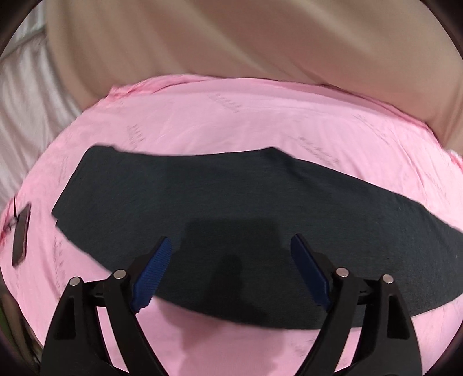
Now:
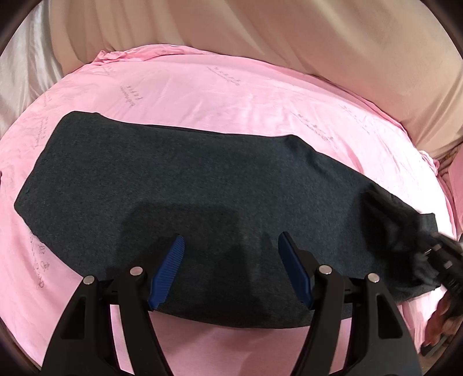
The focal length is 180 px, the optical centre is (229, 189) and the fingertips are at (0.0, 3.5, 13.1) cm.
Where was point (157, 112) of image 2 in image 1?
[156, 151]
